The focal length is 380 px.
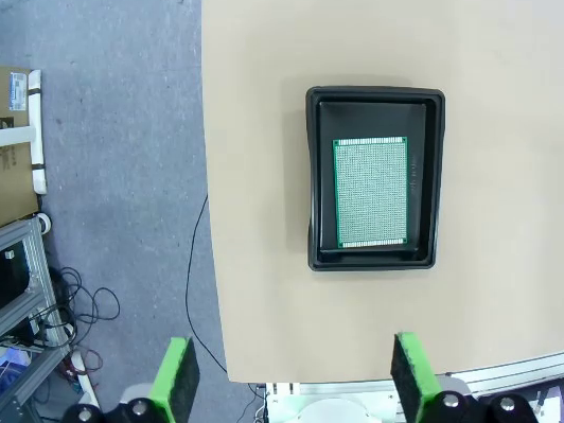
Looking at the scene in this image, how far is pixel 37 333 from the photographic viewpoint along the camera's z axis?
4.125 feet

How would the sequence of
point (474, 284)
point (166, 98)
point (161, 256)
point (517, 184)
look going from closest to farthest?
1. point (517, 184)
2. point (474, 284)
3. point (166, 98)
4. point (161, 256)

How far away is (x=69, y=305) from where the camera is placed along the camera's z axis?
144.9 cm

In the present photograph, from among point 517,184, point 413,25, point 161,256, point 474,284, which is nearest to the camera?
point 413,25

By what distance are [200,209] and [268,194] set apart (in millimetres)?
933

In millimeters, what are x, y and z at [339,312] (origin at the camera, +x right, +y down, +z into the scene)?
(69, 120, 442)

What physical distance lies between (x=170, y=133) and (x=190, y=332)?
76.9cm

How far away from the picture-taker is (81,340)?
1.500 metres

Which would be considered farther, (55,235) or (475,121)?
(55,235)

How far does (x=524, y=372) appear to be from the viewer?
2.003ft

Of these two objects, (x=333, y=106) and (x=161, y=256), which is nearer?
(x=333, y=106)

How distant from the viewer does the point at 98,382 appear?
155.4 centimetres

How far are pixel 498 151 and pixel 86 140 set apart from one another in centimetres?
132.4

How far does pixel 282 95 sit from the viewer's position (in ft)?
1.269

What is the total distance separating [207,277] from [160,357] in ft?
1.512

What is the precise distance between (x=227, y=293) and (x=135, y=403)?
0.345 meters

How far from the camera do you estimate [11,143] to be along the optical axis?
3.634 feet

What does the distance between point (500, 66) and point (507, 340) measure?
0.361 m

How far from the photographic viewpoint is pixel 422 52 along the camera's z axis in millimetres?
368

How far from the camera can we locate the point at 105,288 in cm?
141.7

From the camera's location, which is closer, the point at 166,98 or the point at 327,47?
the point at 327,47

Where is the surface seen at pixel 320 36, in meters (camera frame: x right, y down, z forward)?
(0.039, -0.183, 0.370)

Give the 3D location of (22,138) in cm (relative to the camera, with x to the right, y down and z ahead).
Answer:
(-96.4, -28.0, 117.5)
